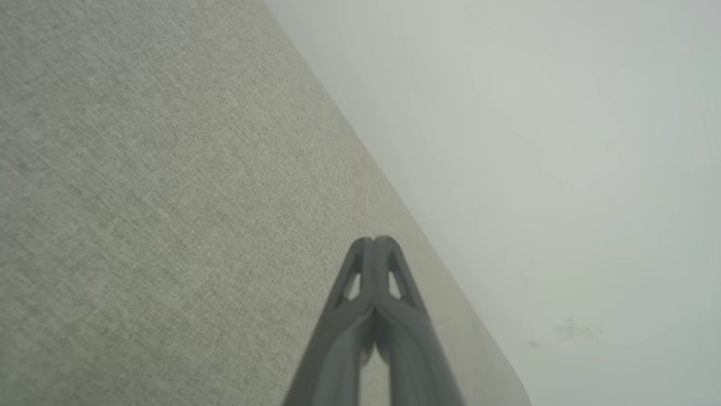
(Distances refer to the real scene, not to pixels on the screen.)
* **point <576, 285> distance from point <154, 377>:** 79.8 cm
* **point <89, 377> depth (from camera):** 14.1 cm
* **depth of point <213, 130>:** 23.6 cm
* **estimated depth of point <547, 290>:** 76.8 cm
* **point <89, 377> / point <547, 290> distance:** 80.5 cm
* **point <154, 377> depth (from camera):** 15.8 cm
